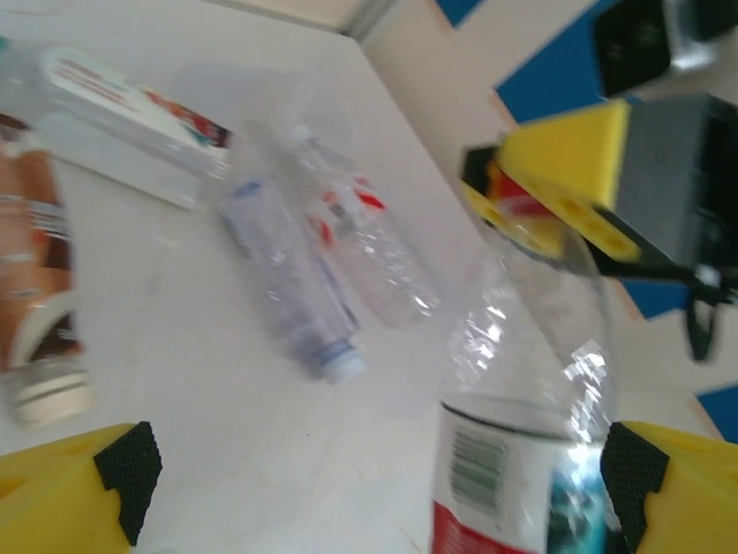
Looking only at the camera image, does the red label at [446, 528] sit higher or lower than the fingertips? lower
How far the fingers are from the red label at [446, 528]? 8.7 centimetres
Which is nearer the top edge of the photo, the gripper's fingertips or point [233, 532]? the gripper's fingertips
